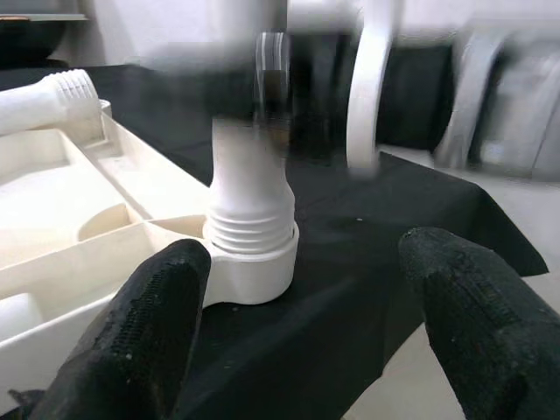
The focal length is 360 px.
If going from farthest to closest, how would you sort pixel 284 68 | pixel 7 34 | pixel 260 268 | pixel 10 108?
pixel 7 34
pixel 10 108
pixel 260 268
pixel 284 68

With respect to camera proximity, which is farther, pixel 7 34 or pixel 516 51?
pixel 7 34

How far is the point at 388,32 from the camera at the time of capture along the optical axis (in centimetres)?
12.5

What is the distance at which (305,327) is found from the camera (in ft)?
0.727

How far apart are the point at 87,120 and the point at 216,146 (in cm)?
30.8

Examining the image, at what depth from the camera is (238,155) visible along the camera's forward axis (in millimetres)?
178

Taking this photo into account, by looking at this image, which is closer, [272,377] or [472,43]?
[472,43]

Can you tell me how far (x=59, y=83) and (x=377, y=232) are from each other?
0.372 m

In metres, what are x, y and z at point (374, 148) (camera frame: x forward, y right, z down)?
(0.144, 0.037, -0.026)

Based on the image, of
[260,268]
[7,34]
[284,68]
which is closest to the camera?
[284,68]

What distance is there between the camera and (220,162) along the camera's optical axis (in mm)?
187

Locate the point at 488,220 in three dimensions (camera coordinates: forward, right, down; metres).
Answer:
(0.366, 0.213, 0.010)

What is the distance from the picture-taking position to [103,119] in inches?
16.64

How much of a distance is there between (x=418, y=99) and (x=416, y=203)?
0.789ft

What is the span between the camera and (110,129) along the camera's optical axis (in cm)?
43.1

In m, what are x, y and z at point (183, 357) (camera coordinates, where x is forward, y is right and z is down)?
(0.077, -0.022, 0.032)

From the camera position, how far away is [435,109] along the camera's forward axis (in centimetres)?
12.9

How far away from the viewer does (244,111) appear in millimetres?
147

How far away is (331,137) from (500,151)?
63 millimetres

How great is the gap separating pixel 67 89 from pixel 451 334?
447 mm

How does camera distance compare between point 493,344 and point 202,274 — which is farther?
point 202,274

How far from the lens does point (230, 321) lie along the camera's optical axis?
8.51 inches

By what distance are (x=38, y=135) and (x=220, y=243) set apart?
313mm
